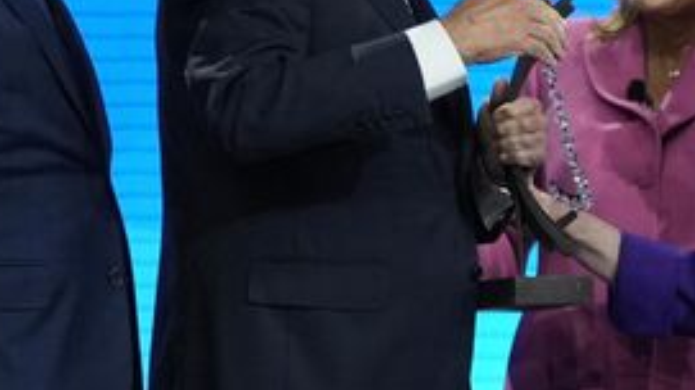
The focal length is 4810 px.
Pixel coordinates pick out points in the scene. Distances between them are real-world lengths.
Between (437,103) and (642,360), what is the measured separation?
115 cm

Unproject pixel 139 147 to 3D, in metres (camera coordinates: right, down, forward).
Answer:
(-0.39, -0.09, 9.13)

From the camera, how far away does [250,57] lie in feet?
17.3

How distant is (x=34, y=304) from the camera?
5358 millimetres

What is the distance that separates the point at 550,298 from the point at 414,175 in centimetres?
33

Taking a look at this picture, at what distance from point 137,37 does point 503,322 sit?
0.93 metres

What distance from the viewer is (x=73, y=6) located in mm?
9038

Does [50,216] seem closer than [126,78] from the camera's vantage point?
Yes

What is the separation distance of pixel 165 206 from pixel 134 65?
133 inches

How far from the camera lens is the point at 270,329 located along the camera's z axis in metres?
5.44

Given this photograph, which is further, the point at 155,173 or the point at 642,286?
the point at 155,173

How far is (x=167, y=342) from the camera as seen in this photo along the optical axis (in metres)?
5.63

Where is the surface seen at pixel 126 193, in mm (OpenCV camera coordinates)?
(-416, -2, 9094)

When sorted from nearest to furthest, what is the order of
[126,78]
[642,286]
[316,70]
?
[316,70] → [642,286] → [126,78]

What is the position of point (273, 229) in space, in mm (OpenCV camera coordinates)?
(-84, 39, 5467)

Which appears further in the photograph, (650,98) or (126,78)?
(126,78)

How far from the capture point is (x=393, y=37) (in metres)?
5.34

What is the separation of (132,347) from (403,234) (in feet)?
1.19

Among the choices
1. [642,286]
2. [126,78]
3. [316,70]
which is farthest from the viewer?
[126,78]

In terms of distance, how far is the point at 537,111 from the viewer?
19.0 feet

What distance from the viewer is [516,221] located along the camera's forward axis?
6087mm

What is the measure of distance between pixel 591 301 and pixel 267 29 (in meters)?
1.44

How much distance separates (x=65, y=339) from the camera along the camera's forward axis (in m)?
5.43
